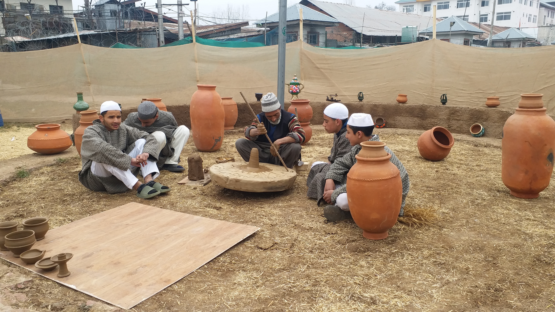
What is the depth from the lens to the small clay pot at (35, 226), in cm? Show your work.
Opposite edges: (23, 228), (48, 228)
Real span across the view ≈ 18.1 cm
Span in the image = 48 − 23 = 25 px
Focal length ≈ 390 px
Distance = focal length × real span / span in the image = 390 × 18.1 / 25 = 282.4 cm
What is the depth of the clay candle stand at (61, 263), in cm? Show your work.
Opposite edges: (61, 253), (61, 277)
Real span across the view ≈ 14.4 cm
Span in the image = 277 − 253 = 24 px
Distance = focal length × real span / span in the image = 390 × 14.4 / 24 = 234.0 cm
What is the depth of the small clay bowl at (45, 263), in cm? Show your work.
Opposite edges: (37, 267), (56, 263)
Real span across the view ≈ 12.0 cm
Span in the image = √((56 − 37)² + (267 − 263)²) = 19 px
Distance = focal length × real span / span in the image = 390 × 12.0 / 19 = 246.3 cm
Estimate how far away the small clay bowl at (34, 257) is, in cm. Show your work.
Opposite edges: (19, 256), (45, 252)
Real span across the view ≈ 16.7 cm
Span in the image = √((45 − 19)² + (256 − 252)²) = 26 px
Distance = focal length × real span / span in the image = 390 × 16.7 / 26 = 250.5 cm
